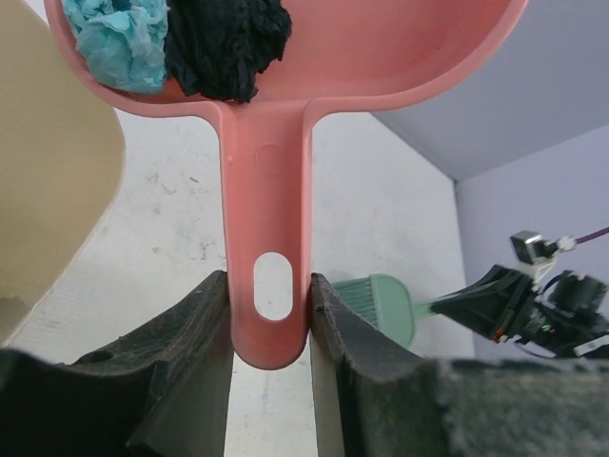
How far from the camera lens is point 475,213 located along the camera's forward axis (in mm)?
1073

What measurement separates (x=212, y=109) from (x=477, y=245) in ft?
3.39

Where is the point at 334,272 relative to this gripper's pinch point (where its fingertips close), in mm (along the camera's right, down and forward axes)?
(59, 51, 500)

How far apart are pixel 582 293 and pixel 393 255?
0.30 meters

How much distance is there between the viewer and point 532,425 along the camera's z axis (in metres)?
0.03

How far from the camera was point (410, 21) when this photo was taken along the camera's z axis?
0.416 feet

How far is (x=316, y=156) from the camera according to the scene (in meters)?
0.71

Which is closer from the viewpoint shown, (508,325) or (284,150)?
(284,150)

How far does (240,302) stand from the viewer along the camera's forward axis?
0.11m

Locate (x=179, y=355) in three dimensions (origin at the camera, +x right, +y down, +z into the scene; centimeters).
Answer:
(-2.3, 2.3, 7.4)

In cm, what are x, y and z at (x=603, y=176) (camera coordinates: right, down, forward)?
(62.7, -10.9, 88.9)

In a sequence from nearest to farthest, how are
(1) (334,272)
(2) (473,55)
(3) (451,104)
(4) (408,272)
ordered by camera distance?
(2) (473,55), (1) (334,272), (4) (408,272), (3) (451,104)

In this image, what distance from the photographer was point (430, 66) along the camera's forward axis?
121 millimetres

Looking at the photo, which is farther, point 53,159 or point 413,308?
point 413,308

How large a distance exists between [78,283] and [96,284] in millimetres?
17

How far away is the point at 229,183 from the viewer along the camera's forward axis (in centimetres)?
11.7

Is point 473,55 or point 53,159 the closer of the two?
point 473,55

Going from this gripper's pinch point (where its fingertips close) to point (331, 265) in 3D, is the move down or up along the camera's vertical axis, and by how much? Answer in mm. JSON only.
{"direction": "down", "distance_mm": 39}

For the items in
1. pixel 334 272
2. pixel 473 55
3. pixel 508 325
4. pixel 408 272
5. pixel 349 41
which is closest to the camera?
pixel 473 55

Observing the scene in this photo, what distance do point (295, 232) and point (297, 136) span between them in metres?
0.03

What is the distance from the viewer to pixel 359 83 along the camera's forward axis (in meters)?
0.13

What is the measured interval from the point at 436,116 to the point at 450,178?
0.26 meters

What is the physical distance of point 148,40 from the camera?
11.1 cm

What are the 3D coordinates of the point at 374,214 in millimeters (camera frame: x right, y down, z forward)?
(130, -26, 781)

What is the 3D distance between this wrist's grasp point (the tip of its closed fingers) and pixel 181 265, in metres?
0.34

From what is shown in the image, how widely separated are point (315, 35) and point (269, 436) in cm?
45.6

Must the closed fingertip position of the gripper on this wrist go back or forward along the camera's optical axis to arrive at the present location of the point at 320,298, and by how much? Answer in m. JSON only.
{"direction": "back", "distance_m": 0.032}
